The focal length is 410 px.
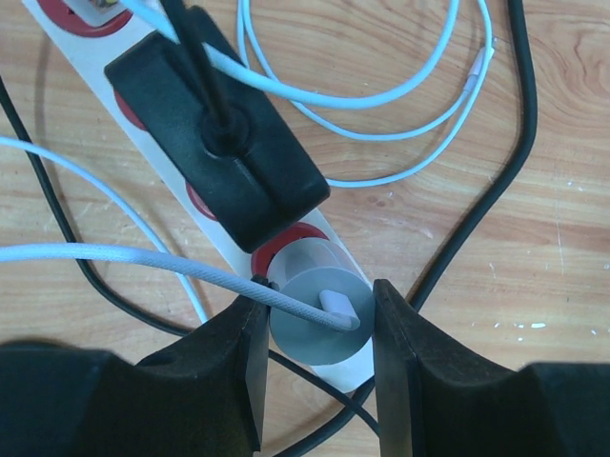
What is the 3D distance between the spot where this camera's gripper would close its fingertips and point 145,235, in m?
0.100

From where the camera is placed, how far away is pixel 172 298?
0.675 feet

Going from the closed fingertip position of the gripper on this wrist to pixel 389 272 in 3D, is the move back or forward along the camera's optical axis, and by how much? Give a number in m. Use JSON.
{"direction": "forward", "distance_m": 0.067}

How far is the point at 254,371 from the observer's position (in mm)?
95

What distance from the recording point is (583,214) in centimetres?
22.4

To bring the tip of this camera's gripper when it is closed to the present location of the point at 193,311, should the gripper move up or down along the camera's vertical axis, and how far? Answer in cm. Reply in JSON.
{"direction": "down", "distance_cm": 2.1}

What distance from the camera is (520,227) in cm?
22.1

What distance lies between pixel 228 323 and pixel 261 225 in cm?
2.8

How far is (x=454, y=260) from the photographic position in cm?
21.9

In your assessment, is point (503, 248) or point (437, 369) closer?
point (437, 369)

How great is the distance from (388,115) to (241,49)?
77 millimetres

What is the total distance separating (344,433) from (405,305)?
142 mm

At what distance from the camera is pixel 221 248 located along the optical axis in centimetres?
17.7

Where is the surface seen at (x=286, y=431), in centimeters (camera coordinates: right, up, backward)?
(-1.0, -10.9, -22.0)

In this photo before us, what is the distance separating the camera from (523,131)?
0.695 ft

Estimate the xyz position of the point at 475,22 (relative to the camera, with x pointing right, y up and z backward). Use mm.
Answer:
(87, 106, -205)

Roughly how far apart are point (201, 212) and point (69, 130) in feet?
0.253

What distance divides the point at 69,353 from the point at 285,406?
0.201m

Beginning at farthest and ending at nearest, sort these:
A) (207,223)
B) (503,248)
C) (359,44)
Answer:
(503,248)
(359,44)
(207,223)

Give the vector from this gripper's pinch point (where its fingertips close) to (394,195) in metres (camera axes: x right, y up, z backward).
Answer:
(0.038, 0.037, -0.062)

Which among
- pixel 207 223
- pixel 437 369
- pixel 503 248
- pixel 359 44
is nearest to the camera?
pixel 437 369

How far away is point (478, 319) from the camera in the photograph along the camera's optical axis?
8.82 inches

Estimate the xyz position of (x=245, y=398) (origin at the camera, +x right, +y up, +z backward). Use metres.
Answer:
(-0.012, -0.035, -0.085)

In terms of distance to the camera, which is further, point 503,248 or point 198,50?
point 503,248

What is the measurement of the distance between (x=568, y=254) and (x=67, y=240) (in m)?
0.263

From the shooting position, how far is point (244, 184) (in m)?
0.111

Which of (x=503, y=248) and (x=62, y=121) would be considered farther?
(x=503, y=248)
